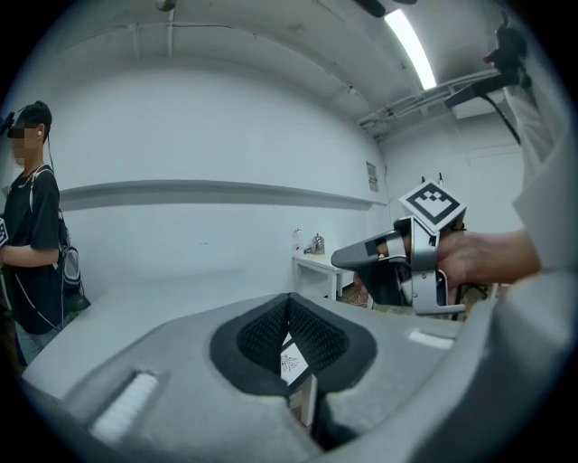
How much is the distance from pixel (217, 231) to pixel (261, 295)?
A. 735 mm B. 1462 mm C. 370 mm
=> A
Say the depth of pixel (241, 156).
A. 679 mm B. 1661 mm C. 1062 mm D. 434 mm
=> C
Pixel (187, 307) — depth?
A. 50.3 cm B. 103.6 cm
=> A
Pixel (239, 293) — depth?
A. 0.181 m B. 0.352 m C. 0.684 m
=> C
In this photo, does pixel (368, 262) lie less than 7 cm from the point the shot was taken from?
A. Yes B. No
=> B
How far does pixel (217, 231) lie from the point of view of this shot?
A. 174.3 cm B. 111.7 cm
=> B
